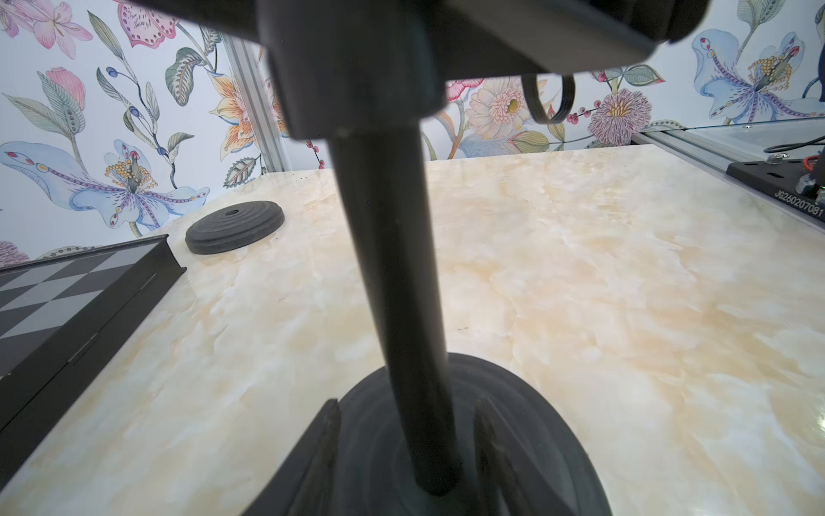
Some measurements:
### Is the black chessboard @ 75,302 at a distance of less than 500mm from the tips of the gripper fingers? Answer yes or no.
Yes

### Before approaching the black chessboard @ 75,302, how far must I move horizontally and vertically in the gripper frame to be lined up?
Left by 229mm; down by 31mm

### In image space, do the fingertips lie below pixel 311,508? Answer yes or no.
No

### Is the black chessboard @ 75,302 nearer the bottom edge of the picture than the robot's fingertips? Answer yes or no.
No

